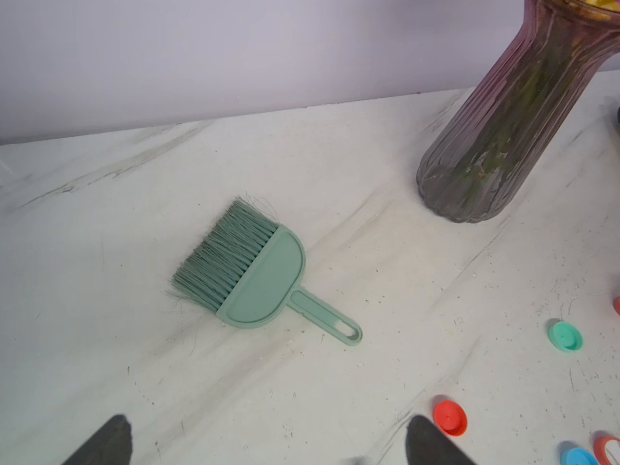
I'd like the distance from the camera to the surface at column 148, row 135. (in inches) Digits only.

17.0

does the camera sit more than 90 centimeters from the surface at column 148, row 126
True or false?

false

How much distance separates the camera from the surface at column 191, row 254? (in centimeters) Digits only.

35.0

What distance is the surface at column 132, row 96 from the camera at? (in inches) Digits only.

16.8

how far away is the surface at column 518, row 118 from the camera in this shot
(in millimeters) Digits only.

305

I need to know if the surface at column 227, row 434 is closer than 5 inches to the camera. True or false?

false

